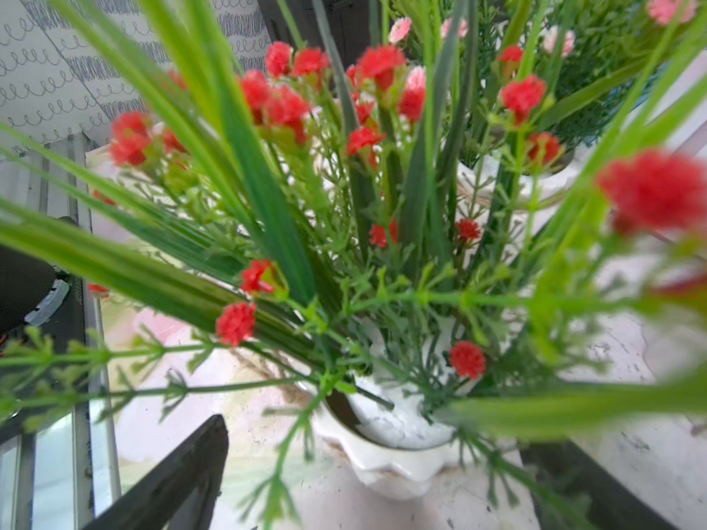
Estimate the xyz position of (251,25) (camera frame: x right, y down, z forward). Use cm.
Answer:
(-15.7, -34.8, 46.5)

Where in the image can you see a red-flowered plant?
[379, 233]

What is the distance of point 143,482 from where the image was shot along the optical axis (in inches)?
2.84

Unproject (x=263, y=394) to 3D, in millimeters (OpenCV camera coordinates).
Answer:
(-55, 74, 187)

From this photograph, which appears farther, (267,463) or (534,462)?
(267,463)

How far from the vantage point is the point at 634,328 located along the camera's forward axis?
0.178 meters

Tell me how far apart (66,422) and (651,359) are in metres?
0.356

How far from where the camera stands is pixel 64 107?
41.9cm

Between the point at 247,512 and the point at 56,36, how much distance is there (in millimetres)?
537

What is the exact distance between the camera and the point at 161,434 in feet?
0.602

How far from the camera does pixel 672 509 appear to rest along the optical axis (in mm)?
130

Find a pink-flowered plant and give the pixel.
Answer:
(569, 43)

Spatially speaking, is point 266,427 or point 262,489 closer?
point 262,489

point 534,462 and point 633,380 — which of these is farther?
point 633,380

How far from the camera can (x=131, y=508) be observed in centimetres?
6.6

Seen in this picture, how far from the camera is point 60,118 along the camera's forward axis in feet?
1.386

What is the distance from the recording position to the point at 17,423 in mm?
196

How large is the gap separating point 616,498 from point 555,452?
0.015m

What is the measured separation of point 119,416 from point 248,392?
8.1 cm
